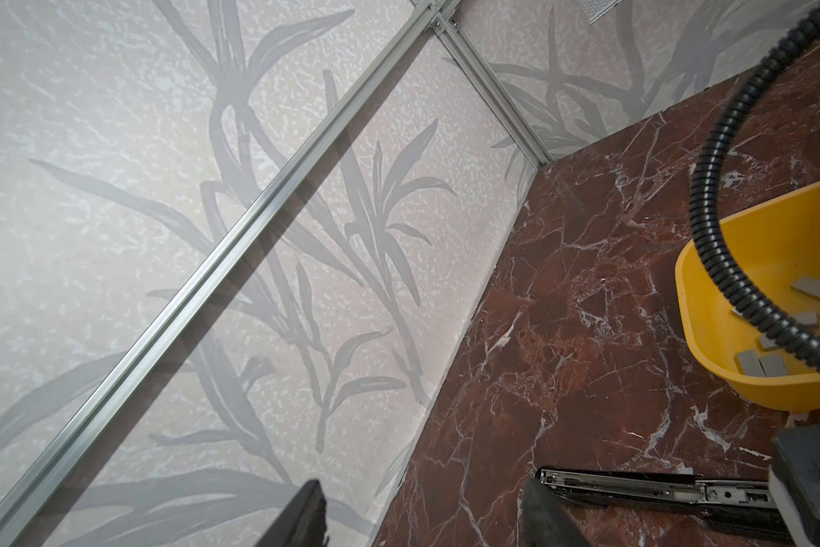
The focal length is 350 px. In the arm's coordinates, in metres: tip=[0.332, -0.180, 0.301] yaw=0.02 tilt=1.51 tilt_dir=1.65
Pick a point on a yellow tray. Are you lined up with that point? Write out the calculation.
Yellow tray: pixel (790, 229)
Spot straight below the gripper: below the picture
Error right in the picture ≈ 0.214 m
Error up in the picture ≈ 0.239 m
Picture right, in the arm's axes = (cos(yaw), sin(yaw)) = (cos(0.02), sin(0.02)) = (1.000, 0.020)
Picture up, in the arm's axes = (-sin(yaw), cos(yaw)) = (-0.020, 1.000)
Move = error right × picture right + error up × picture up = 0.214 × (1.000, 0.020) + 0.239 × (-0.020, 1.000) = (0.209, 0.243) m
Goal = tip + move = (0.332, -0.180) + (0.209, 0.243) = (0.541, 0.063) m
Length of the move = √(0.209² + 0.243²) = 0.321 m
Lined up (within 0.02 m)? 0.321 ≥ 0.02, so no
